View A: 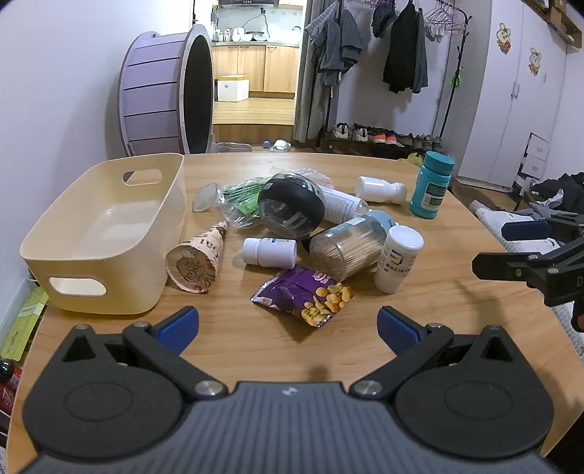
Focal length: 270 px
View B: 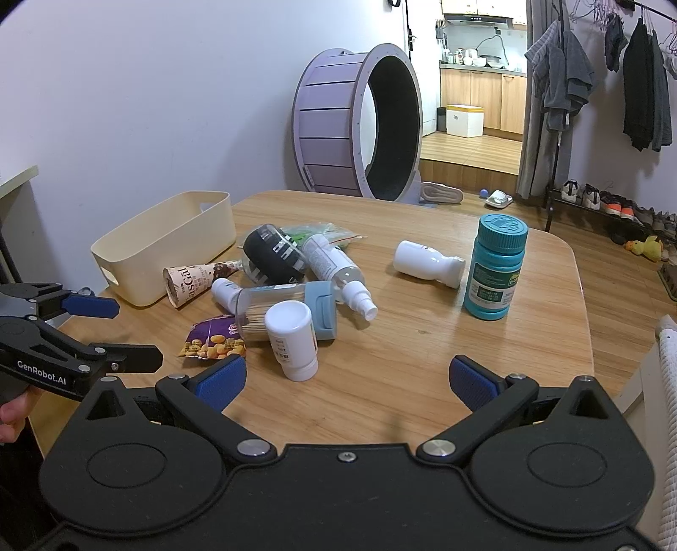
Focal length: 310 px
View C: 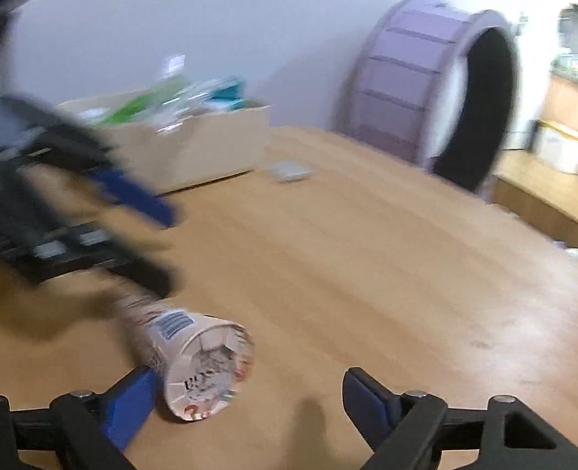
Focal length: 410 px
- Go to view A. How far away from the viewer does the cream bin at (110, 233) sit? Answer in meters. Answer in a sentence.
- The camera's distance to the cream bin at (110, 233) comes out to 0.276 m.
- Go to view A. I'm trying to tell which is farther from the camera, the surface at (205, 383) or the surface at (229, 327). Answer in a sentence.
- Between the surface at (205, 383) and the surface at (229, 327), the greater distance from the camera belongs to the surface at (229, 327).
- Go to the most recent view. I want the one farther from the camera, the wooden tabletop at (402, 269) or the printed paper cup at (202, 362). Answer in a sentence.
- Comparing how far the wooden tabletop at (402, 269) and the printed paper cup at (202, 362) are from the camera, the farther is the wooden tabletop.
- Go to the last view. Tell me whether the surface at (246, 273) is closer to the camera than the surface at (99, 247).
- nope
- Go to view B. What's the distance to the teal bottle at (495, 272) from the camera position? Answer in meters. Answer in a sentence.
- The camera's distance to the teal bottle at (495, 272) comes out to 0.246 m.
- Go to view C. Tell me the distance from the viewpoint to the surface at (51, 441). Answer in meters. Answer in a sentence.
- The surface at (51, 441) has a depth from the camera of 0.074 m.
